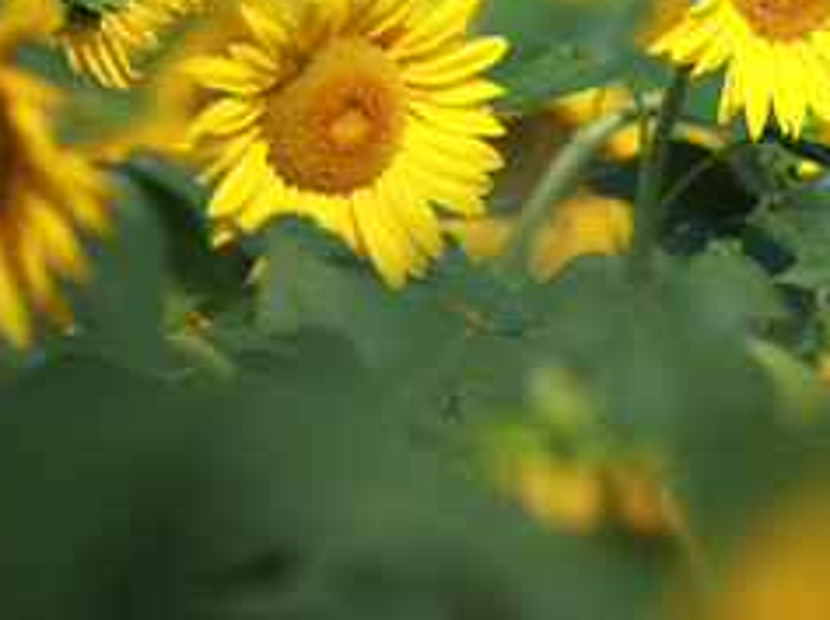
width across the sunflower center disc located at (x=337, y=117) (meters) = 0.08
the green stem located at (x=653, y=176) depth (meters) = 1.27
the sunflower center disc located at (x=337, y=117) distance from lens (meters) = 1.30
